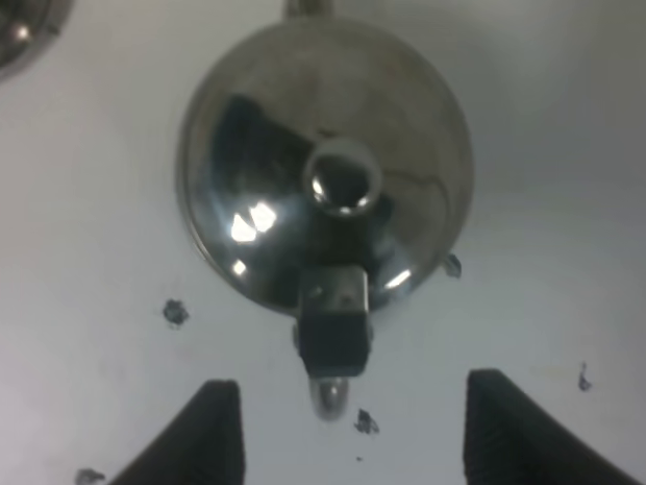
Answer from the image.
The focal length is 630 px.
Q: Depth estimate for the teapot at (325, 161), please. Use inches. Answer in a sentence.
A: From the lens, the teapot at (325, 161) is about 5.7 in away.
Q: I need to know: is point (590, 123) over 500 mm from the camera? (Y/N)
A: N
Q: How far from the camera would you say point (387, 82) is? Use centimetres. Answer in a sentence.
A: Looking through the camera, point (387, 82) is about 15.1 cm away.
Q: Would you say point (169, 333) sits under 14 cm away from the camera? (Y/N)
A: N
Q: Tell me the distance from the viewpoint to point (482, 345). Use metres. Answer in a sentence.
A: Point (482, 345) appears at a camera distance of 0.256 m.
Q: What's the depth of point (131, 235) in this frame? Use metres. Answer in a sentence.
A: The camera is separated from point (131, 235) by 0.238 m.
